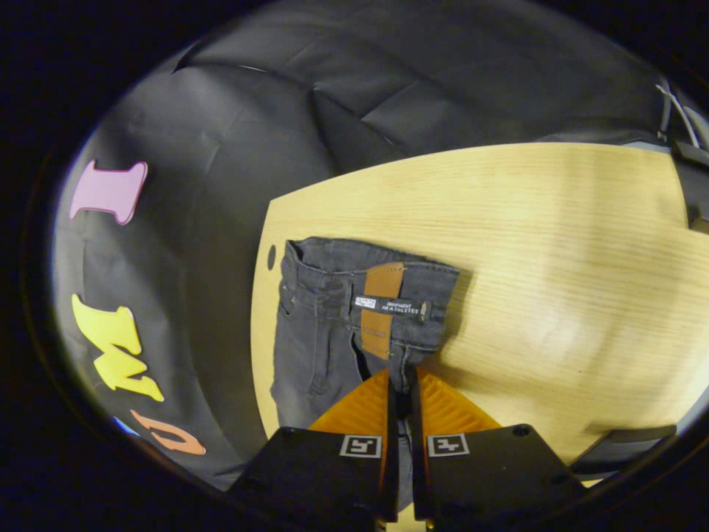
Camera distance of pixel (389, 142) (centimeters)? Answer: Around 73 centimeters.
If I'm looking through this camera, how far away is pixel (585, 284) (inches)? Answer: 3 inches or so.
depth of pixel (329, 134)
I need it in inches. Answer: Depth: 23 inches.
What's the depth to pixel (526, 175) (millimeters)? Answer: Somewhere near 108 millimeters.
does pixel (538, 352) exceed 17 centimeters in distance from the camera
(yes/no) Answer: no
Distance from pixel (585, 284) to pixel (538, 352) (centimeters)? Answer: Estimated: 5 centimeters.
